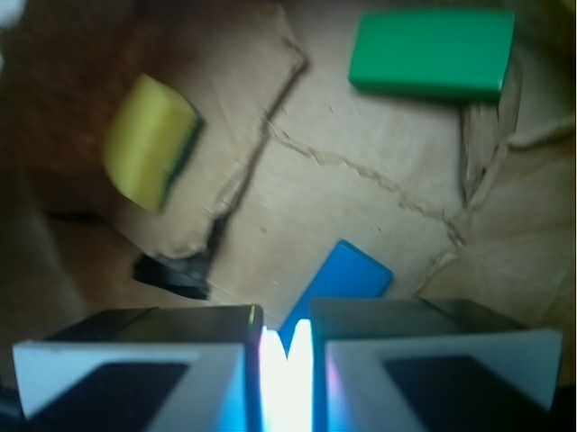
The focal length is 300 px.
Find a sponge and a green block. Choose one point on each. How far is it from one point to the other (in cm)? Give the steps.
Sponge: at (153, 134), depth ≈ 14.8 cm
Green block: at (447, 54), depth ≈ 10.8 cm
Offset in the image plane ≈ 12.9 cm
Depth offset = 14.8 - 10.8 = 4.0 cm
Straight-line distance = √(offset in the image plane² + depth offset²) = √(12.9² + 4.0²) = 13.5 cm
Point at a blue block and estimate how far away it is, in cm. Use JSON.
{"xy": [349, 274], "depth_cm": 13.9}
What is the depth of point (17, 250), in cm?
11.7
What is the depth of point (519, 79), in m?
0.112
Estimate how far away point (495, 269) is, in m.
0.129
